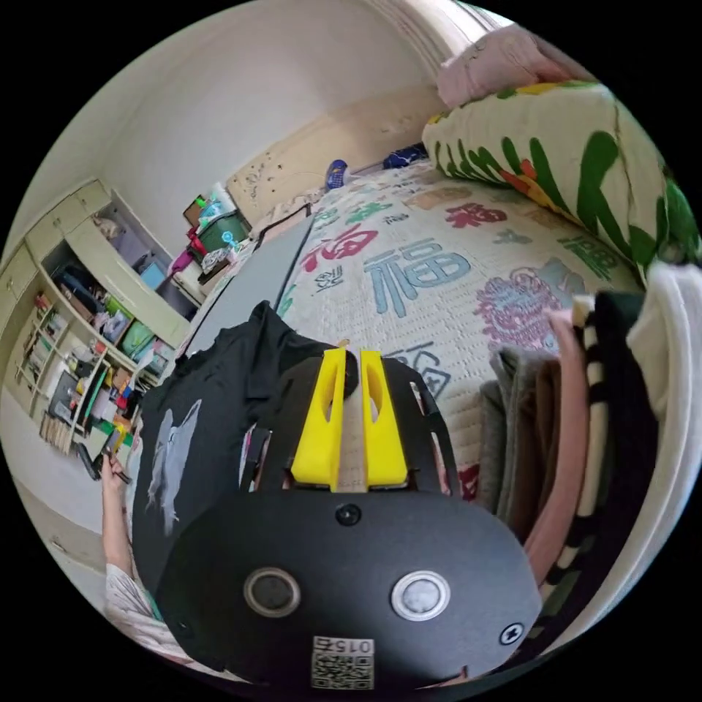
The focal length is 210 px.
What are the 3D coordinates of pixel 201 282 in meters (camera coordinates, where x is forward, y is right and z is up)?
(1.928, -1.736, 0.898)

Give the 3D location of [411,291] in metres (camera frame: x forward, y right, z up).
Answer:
(0.324, 0.098, 0.115)

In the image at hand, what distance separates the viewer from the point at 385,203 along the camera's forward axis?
69.0cm

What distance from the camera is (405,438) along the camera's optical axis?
0.232ft

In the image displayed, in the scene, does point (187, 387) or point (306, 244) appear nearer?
point (187, 387)

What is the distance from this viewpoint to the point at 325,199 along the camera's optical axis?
1339 mm

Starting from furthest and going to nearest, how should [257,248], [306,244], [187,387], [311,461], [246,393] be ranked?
[257,248]
[306,244]
[187,387]
[246,393]
[311,461]

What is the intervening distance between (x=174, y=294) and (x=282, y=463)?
3.894 metres

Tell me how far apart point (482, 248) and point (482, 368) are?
0.260 meters

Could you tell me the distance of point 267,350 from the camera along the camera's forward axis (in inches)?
14.92

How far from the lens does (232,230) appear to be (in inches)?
72.12

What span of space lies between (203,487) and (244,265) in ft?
4.381

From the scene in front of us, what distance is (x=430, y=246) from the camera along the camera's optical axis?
14.90 inches

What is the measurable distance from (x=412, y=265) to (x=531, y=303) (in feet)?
0.736

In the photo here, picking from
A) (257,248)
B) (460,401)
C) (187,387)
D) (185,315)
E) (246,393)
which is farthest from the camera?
(185,315)

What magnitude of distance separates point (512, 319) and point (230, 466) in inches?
18.21

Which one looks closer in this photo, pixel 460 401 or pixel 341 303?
pixel 460 401

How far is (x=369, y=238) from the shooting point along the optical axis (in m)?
0.517

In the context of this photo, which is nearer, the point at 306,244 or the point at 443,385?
the point at 443,385

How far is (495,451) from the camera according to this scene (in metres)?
0.151

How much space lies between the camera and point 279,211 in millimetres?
1654

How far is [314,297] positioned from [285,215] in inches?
66.61

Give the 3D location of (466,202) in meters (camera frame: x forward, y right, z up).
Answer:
(0.449, 0.336, 0.461)
